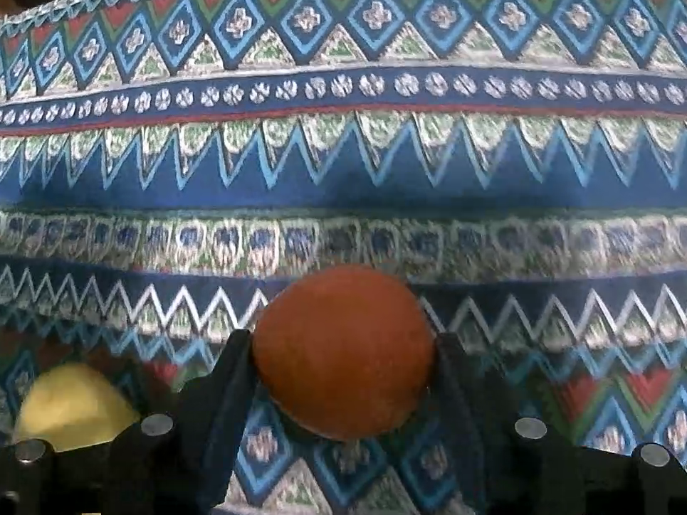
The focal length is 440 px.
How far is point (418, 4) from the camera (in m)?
0.203
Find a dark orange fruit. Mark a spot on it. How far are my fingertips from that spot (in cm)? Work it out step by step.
Where the fingertips would meet: pixel (344, 355), depth ≈ 12.9 cm
Dark orange fruit: pixel (345, 343), depth ≈ 9.9 cm
Ahead = object depth − fingertip depth = 9.9 − 12.9 = -3.0 cm
Right of the fingertips ≈ 0.0 cm
Down from the fingertips ≈ -1.1 cm
Straight-line distance = √(ahead² + right² + down²) = √((-3.0)² + 0.0² + (-1.1)²) = 3.2 cm
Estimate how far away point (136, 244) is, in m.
0.202
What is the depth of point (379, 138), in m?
0.197
